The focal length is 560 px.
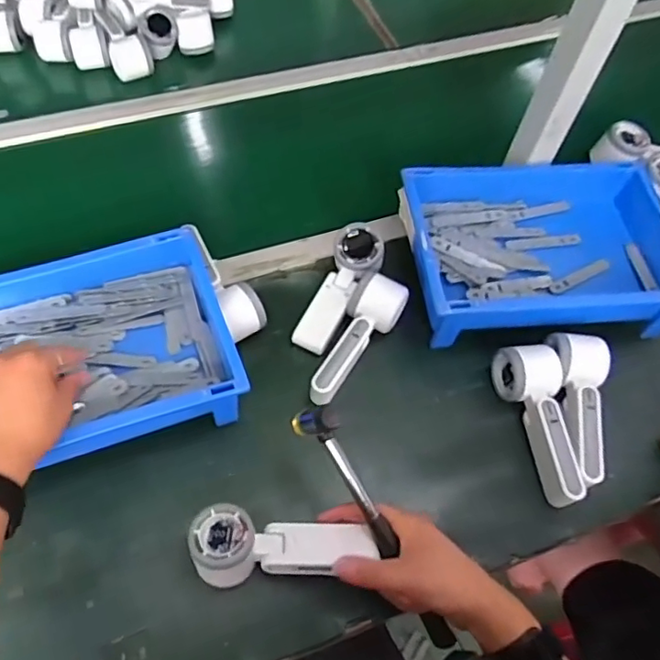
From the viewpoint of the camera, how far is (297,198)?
1.167 metres

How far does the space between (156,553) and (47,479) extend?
0.416ft

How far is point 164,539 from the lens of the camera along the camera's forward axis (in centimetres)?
53.1

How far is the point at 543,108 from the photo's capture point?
0.696m

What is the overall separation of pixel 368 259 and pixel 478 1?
149.8 cm

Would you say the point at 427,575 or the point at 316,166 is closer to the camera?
the point at 427,575

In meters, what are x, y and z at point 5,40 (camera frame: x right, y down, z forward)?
(-0.531, -0.469, 0.881)

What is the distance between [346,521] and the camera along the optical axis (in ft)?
1.665

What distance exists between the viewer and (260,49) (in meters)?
1.111

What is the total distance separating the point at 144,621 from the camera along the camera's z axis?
493 millimetres

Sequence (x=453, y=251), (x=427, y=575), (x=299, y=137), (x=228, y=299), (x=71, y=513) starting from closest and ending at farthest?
(x=427, y=575), (x=71, y=513), (x=228, y=299), (x=453, y=251), (x=299, y=137)

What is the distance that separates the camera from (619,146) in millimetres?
855

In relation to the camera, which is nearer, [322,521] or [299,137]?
[322,521]

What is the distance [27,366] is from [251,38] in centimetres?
89.0

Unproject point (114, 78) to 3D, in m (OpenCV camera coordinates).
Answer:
(-0.361, -0.413, 0.905)

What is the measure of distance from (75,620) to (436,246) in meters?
0.552

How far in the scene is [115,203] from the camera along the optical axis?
3.585 feet

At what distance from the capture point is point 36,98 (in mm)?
965

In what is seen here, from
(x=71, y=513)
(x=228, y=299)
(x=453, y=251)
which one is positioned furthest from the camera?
(x=453, y=251)

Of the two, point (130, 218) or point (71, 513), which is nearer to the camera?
point (71, 513)

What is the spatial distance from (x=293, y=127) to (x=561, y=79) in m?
0.570

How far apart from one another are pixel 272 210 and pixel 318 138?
0.170 metres

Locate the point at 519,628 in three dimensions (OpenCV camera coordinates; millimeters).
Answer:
(143, 231, 434)
